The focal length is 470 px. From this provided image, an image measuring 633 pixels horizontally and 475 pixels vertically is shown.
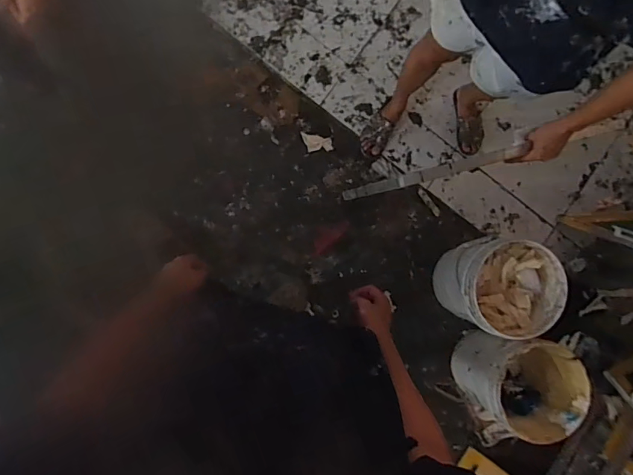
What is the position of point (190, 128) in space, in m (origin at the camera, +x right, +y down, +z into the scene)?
(-0.436, -0.375, 1.626)

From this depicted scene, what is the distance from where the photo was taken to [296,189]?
1680mm

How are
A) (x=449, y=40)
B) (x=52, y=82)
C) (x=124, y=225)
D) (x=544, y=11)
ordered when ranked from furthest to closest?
(x=124, y=225) > (x=52, y=82) > (x=449, y=40) > (x=544, y=11)

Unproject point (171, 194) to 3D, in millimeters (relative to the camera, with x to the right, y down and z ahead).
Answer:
(-505, -151, 1648)

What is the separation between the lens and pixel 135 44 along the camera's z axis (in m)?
1.530

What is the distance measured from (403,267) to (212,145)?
808mm

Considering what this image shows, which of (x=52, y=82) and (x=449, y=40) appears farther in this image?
(x=52, y=82)

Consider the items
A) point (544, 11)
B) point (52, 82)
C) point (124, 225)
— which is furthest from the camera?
point (124, 225)

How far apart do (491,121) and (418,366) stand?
93.2 centimetres

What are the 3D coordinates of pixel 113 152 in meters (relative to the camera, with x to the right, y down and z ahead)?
(-0.696, -0.292, 1.617)

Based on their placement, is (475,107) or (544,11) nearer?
(544,11)

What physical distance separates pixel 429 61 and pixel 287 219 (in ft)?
2.324

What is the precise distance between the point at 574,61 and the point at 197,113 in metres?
1.163

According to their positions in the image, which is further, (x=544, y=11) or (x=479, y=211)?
(x=479, y=211)

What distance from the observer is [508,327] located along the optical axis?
1.462 meters

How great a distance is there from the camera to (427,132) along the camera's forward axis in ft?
5.685

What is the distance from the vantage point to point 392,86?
1.700 metres

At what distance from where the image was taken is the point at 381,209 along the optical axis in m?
1.704

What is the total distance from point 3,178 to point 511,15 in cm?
161.0

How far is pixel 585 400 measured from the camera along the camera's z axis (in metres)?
1.418

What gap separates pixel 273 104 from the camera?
1.677 m

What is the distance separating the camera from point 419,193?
5.682 feet

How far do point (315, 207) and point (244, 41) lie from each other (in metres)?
0.623
